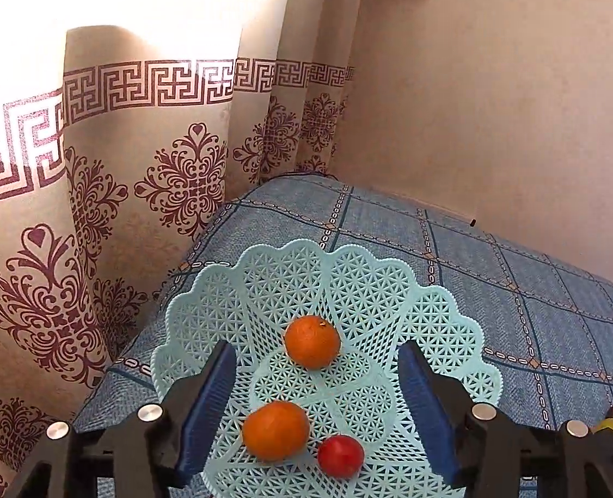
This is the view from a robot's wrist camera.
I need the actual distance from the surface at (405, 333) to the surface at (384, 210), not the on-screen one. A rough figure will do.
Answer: Approximately 26 cm.
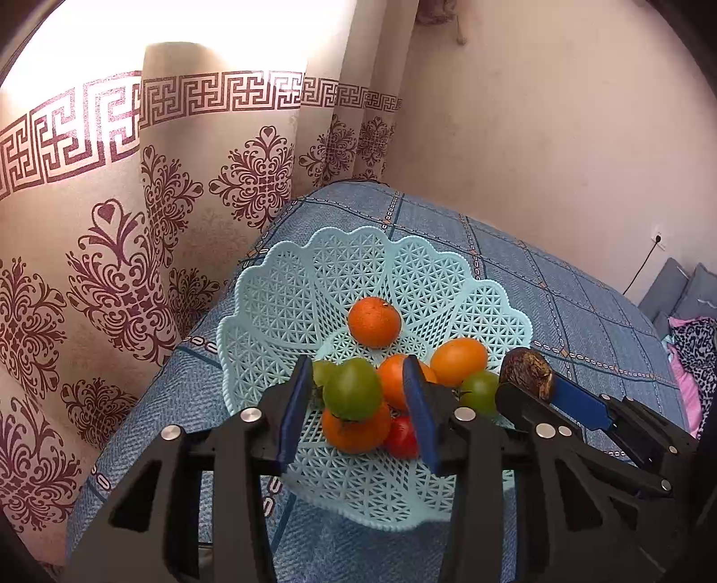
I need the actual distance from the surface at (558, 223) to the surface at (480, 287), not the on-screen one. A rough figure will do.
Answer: Approximately 115 cm.
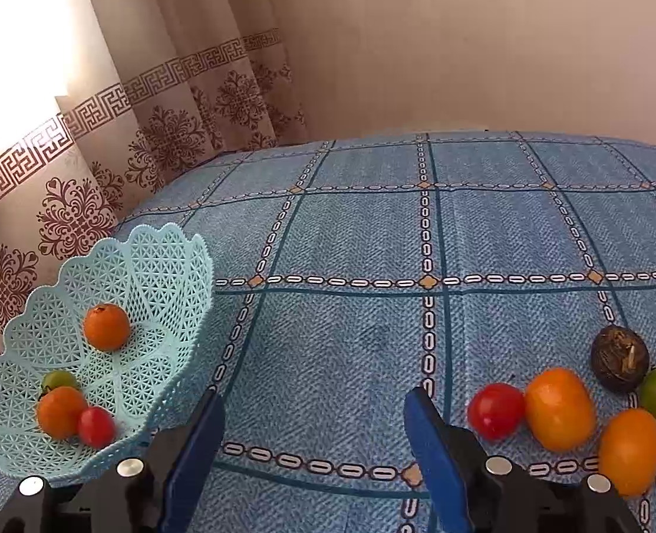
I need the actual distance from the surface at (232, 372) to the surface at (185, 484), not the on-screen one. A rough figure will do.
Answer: Approximately 15 cm.
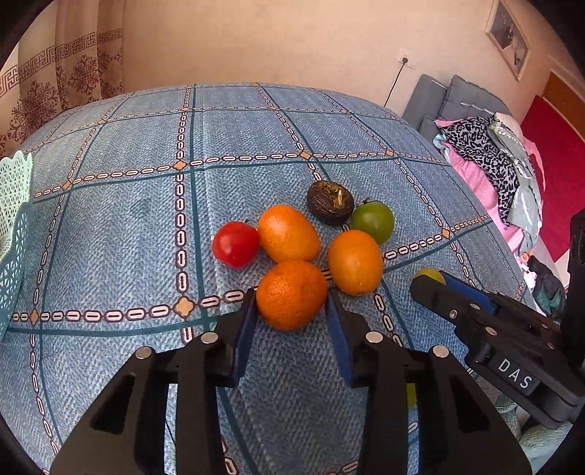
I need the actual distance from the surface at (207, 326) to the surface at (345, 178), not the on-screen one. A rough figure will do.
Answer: Approximately 19 cm.
